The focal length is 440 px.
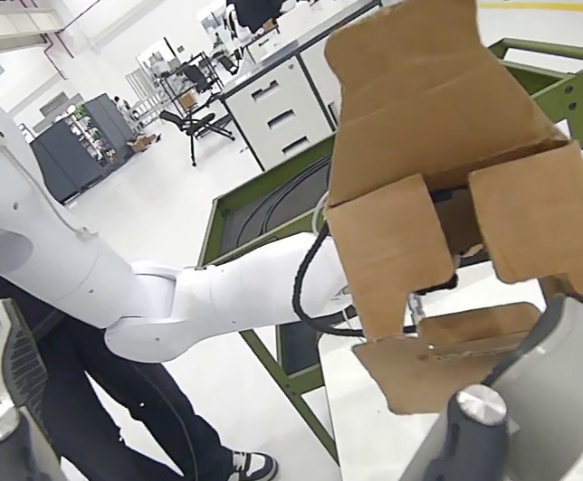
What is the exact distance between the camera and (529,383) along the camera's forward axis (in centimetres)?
8.3

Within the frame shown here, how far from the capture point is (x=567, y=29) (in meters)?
2.849

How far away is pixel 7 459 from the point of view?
2.61 inches

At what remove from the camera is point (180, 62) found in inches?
235.33

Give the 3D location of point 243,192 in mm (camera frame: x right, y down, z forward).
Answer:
(-136, -119, 1089)

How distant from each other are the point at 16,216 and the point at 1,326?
11.43 inches

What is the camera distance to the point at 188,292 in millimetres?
463

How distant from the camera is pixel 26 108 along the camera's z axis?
18.783 feet

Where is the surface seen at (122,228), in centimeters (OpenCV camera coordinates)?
(-172.9, -12.0, 418.3)

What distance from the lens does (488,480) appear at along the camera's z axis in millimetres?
69

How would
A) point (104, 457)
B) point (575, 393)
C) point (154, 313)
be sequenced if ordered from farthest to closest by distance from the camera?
point (104, 457) → point (154, 313) → point (575, 393)

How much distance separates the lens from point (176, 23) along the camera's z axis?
620.1 cm

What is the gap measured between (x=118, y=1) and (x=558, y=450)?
723.0 centimetres

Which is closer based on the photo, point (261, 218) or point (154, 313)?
point (154, 313)

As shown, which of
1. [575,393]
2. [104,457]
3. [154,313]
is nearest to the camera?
[575,393]

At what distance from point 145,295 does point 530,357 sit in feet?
1.402

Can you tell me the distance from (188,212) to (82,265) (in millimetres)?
3485

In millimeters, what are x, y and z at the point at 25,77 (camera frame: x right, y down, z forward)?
(-3681, -2249, 5691)

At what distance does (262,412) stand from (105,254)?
4.230 ft

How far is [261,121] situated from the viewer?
1.908m

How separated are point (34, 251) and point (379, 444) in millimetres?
459
